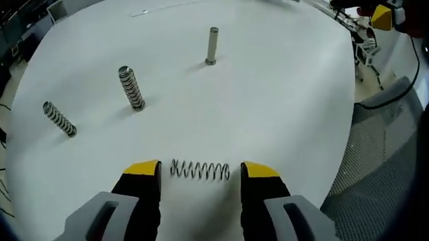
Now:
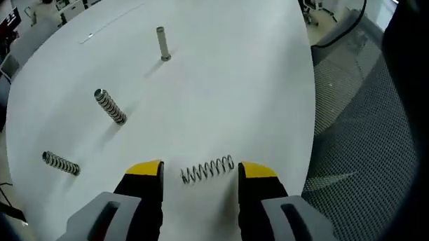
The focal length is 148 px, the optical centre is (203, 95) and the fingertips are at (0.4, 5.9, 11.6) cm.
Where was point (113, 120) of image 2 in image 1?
[130, 103]
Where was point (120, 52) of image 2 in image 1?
[166, 39]
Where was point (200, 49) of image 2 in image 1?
[247, 65]
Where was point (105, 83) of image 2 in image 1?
[136, 63]
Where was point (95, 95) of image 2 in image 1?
[119, 71]
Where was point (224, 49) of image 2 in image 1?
[271, 74]
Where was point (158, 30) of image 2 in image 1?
[212, 30]
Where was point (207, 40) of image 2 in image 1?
[257, 59]
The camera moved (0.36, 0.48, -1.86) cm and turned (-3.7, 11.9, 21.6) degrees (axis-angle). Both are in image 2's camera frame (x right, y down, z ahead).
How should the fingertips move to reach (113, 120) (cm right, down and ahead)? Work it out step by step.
Same point in image 1: (130, 103)
Lens distortion: too large to triangulate
Depth ~ 16.1 cm
Right of the camera ~ -11.3 cm
Down from the camera ~ 3.1 cm
Offset = (right, down, depth) - fingertips = (-11.3, 3.1, 16.1) - (0.4, 5.9, 11.6) = (-11.7, -2.8, 4.5) cm
Between the fingers? no
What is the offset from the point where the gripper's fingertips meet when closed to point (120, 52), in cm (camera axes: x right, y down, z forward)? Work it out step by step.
Same point in image 1: (166, 39)
Lens distortion: too large to triangulate
Depth ~ 25.8 cm
Right of the camera ~ -16.8 cm
Down from the camera ~ -8.7 cm
Offset = (right, down, depth) - fingertips = (-16.8, -8.7, 25.8) - (0.4, 5.9, 11.6) = (-17.2, -14.6, 14.2) cm
Between the fingers? no
